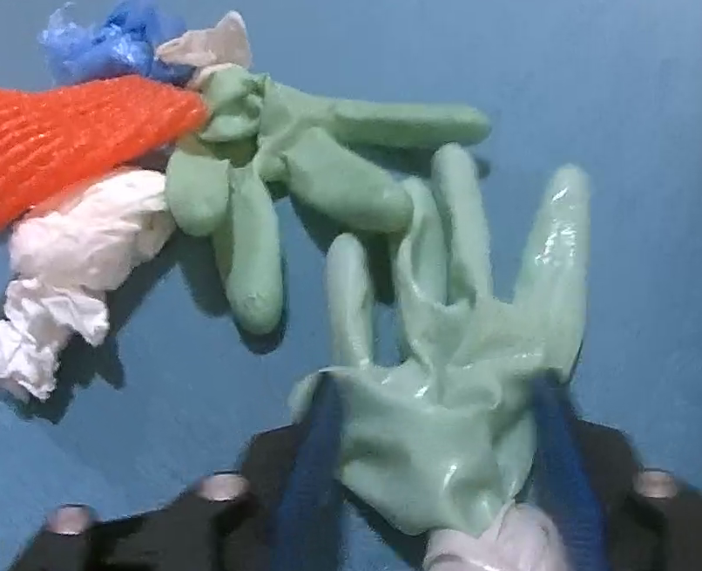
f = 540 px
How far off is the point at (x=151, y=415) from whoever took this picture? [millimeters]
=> 151
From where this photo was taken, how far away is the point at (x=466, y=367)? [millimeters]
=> 122
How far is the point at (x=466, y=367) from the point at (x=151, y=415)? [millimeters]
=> 94
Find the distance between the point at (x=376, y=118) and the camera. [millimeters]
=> 188
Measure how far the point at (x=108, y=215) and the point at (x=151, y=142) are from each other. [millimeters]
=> 36
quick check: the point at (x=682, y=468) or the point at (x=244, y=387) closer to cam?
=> point at (x=682, y=468)
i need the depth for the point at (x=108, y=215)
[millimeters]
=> 168
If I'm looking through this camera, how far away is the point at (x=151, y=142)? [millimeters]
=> 187
